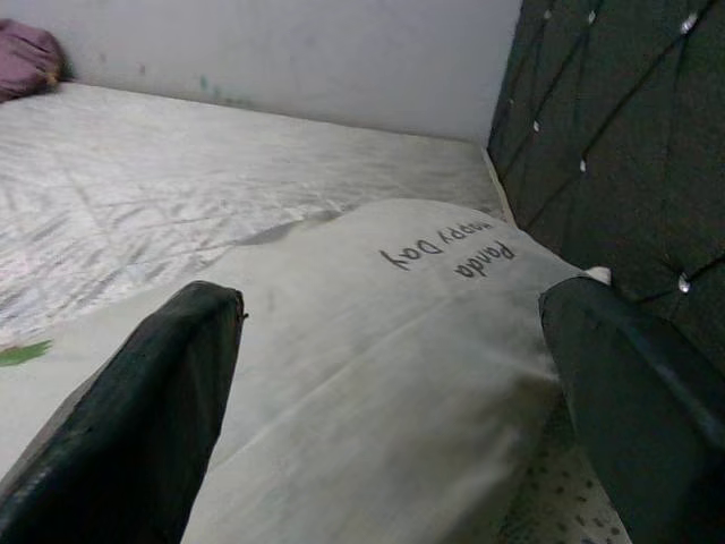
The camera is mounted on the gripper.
farthest of the spot at pixel (536, 481) and the spot at pixel (425, 186): spot at pixel (425, 186)
farther one between the spot at pixel (392, 256) and the spot at pixel (49, 121): spot at pixel (49, 121)
the spot at pixel (377, 197) compared to the spot at pixel (111, 391), nearer: spot at pixel (111, 391)
depth of the spot at pixel (39, 120) (m): 1.021
